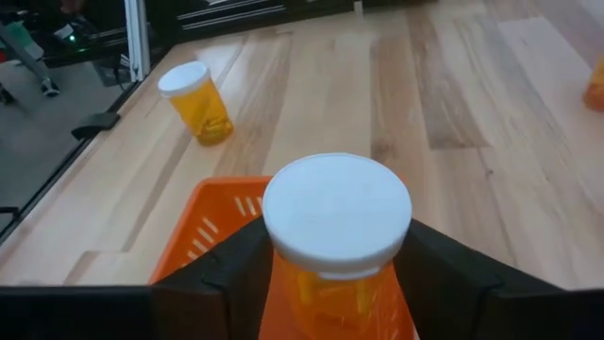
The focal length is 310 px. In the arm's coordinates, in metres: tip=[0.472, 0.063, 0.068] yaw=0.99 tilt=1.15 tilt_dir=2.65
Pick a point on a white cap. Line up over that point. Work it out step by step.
White cap: pixel (336, 202)
Where the gripper would land: (333, 223)
Error right in the image ≈ 0.003 m
Error up in the image ≈ -0.005 m, after correcting for the viewing angle (in raw pixels, the point is above the landing spot)
Image right, in the arm's axes = (cos(yaw), sin(yaw)) = (cos(0.99), sin(0.99)) = (0.549, 0.836)
Image up, in the arm's axes = (-sin(yaw), cos(yaw)) = (-0.836, 0.549)
Move = error right × image right + error up × image up = 0.003 × (0.549, 0.836) + (-0.005) × (-0.836, 0.549) = (0.006, 0.000) m
Target = tip + move = (0.472, 0.063) + (0.006, 0.000) = (0.478, 0.063) m
Distance to move = √(0.006² + 0.000²) = 0.006 m
Lined up before the move (within 0.02 m)? 0.006 < 0.02, so yes
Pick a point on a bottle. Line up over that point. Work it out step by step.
Bottle: pixel (185, 84)
Where the gripper would land: (333, 223)
Error right in the image ≈ -0.113 m
Error up in the image ≈ 0.163 m
Image right, in the arm's axes = (cos(yaw), sin(yaw)) = (cos(0.99), sin(0.99)) = (0.549, 0.836)
Image up, in the arm's axes = (-sin(yaw), cos(yaw)) = (-0.836, 0.549)
Move = error right × image right + error up × image up = -0.113 × (0.549, 0.836) + 0.163 × (-0.836, 0.549) = (-0.198, -0.005) m
Target = tip + move = (0.472, 0.063) + (-0.198, -0.005) = (0.274, 0.058) m
Distance to move = √((-0.198)² + (-0.005)²) = 0.198 m
Lined up before the move (within 0.02 m)? 0.198 ≥ 0.02, so no
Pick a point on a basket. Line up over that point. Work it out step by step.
Basket: pixel (223, 208)
Where the gripper would land: (333, 223)
Error right in the image ≈ -0.067 m
Error up in the image ≈ 0.047 m
Image right, in the arm's axes = (cos(yaw), sin(yaw)) = (cos(0.99), sin(0.99)) = (0.549, 0.836)
Image up, in the arm's axes = (-sin(yaw), cos(yaw)) = (-0.836, 0.549)
Move = error right × image right + error up × image up = -0.067 × (0.549, 0.836) + 0.047 × (-0.836, 0.549) = (-0.076, -0.030) m
Target = tip + move = (0.472, 0.063) + (-0.076, -0.030) = (0.396, 0.033) m
Distance to move = √((-0.076)² + (-0.030)²) = 0.082 m
Lined up before the move (within 0.02 m)? 0.082 ≥ 0.02, so no
